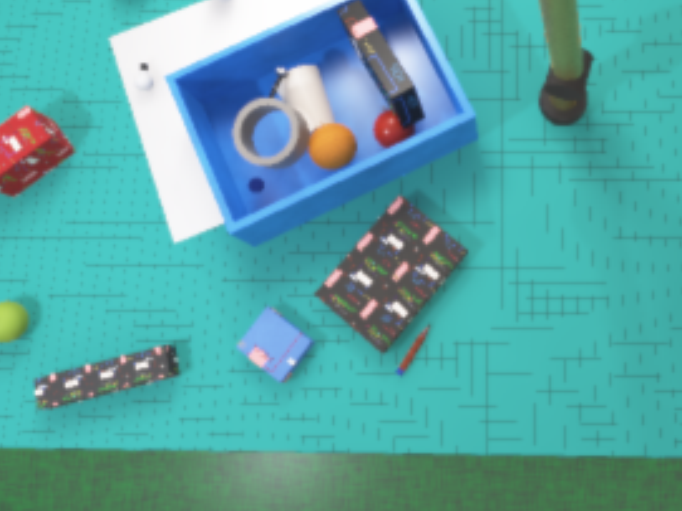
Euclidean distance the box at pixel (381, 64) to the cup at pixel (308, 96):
0.5 feet
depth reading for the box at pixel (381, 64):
3.8 feet
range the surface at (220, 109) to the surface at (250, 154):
0.6 feet
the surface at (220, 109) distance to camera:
4.5 feet
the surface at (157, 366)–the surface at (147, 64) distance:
1.6 feet
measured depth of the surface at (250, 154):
4.0 feet
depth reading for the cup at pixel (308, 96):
4.1 feet
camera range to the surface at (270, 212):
3.9 feet
